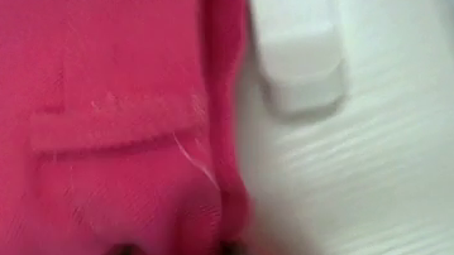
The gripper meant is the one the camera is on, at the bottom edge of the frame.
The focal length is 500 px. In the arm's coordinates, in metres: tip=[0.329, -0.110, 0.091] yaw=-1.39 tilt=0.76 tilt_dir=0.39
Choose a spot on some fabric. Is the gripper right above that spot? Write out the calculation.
Fabric: pixel (13, 59)
Spot straight below the gripper: (190, 241)
Error right in the picture ~ -0.068 m
Error up in the picture ~ 0.063 m
Picture right, in the arm's axes = (cos(yaw), sin(yaw)) = (cos(-1.39), sin(-1.39)) = (0.180, -0.984)
Picture up, in the arm's axes = (-sin(yaw), cos(yaw)) = (0.984, 0.180)
Move = error right * picture right + error up * picture up = -0.068 * (0.180, -0.984) + 0.063 * (0.984, 0.180) = (0.050, 0.078) m
New position = tip + move = (0.329, -0.110) + (0.050, 0.078) = (0.379, -0.032) m
Length of the move = sqrt(0.050**2 + 0.078**2) = 0.093 m
Lined up (within 0.02 m)? 0.093 >= 0.02, so no
